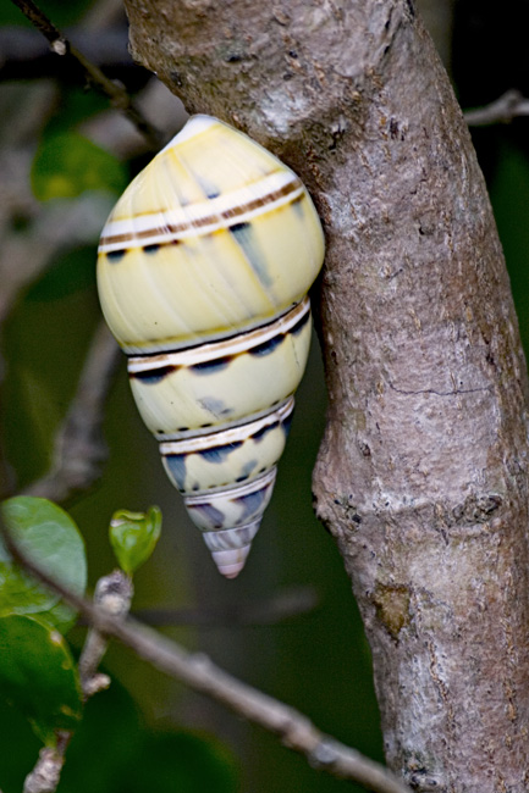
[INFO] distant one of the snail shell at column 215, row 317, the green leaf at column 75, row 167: The green leaf
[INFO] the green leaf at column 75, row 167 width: 0.4 inches
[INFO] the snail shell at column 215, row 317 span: 2.0 inches
